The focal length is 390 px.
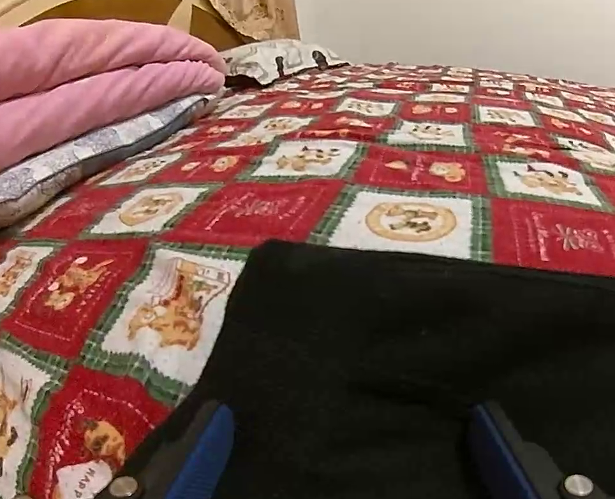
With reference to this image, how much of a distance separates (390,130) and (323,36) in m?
2.045

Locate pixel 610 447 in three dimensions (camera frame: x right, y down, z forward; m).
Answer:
(0.092, 0.058, 0.081)

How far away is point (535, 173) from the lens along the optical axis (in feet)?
0.893

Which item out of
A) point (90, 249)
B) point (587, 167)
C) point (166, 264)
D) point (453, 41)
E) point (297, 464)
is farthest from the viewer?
point (453, 41)

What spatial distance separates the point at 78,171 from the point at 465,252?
0.423 metres

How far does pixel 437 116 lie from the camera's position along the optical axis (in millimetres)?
467

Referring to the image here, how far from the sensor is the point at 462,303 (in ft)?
0.426

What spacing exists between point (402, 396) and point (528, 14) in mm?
2375

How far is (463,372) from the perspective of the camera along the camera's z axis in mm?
114

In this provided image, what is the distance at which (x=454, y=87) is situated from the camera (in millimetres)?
698

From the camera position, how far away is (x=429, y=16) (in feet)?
6.063

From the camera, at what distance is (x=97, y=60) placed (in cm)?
42.5

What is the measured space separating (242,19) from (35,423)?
150.3cm

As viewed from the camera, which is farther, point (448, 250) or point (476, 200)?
point (476, 200)

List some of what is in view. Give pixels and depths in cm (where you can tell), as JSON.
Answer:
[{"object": "grey patterned pillow", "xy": [85, 164], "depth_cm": 40.7}, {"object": "black pants", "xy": [487, 368], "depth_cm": 11.3}, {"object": "folded pink blanket", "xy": [40, 101]}]

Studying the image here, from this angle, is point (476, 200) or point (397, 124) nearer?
point (476, 200)

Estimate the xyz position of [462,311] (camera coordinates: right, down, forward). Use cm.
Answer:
(5.4, 2.1, 12.8)

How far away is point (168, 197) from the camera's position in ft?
0.986
